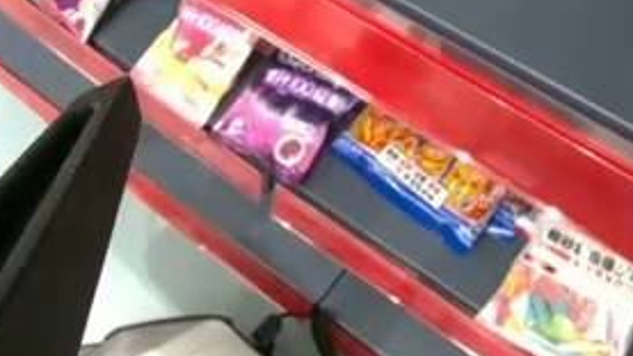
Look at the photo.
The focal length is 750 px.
[request] Distance of point (149, 256) from the lens?
[reply] Around 1245 mm
[request] Please report the distance between the lens and point (611, 53).
[reply] Around 271 mm
[request] Estimate depth: point (526, 85).
[reply] Around 269 mm
[request] Estimate the camera's range to point (522, 96).
[reply] Around 271 mm
[request] i need the depth for point (359, 293)
[reply] Around 1075 mm
